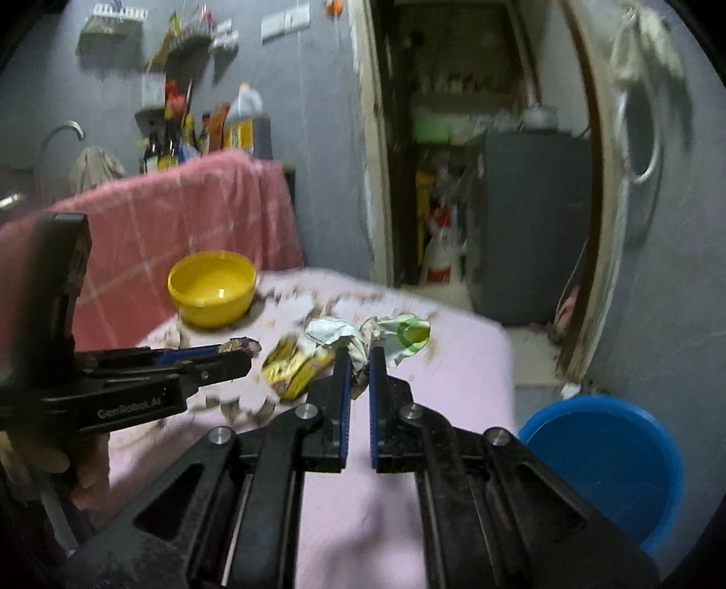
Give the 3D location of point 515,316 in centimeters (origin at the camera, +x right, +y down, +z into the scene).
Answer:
(70.8, 12.8, 110.7)

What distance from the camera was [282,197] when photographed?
66.1cm

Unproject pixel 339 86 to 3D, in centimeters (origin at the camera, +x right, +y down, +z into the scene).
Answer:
(-5.0, -54.9, 61.2)

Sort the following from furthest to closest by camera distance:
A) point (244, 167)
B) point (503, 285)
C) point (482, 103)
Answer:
point (482, 103) → point (503, 285) → point (244, 167)

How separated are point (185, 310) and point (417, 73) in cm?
202.1

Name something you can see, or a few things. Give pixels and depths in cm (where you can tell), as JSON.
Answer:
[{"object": "grey cabinet", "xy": [531, 218], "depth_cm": 91.4}, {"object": "table", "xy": [446, 393], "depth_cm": 24.6}, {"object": "blue bin", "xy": [608, 462]}]

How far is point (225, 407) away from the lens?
237mm

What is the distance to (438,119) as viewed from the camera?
163.5 cm

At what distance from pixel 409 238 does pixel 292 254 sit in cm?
98.2

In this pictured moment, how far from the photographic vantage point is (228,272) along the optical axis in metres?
0.43

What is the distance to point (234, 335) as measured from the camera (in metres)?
0.35

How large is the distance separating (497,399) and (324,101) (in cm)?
77.7

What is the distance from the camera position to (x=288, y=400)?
0.845 ft

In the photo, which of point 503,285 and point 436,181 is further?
point 436,181

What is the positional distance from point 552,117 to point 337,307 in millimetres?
1245

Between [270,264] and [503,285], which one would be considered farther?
[503,285]

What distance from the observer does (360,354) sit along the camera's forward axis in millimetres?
130

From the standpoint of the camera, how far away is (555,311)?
1.02 m
